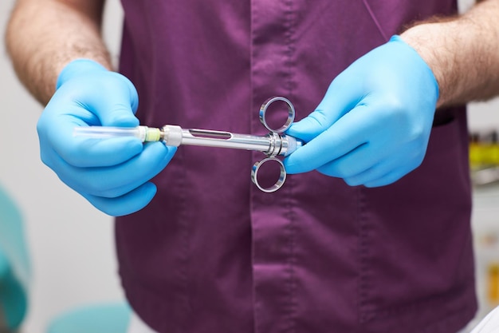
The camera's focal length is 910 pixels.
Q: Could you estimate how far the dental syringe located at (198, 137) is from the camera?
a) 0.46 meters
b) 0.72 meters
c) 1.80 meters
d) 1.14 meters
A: b
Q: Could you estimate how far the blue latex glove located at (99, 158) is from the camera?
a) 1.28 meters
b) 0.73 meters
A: b
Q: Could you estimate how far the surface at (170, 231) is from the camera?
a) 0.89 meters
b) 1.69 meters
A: a
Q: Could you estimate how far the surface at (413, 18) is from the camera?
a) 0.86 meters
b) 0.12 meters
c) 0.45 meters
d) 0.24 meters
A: a
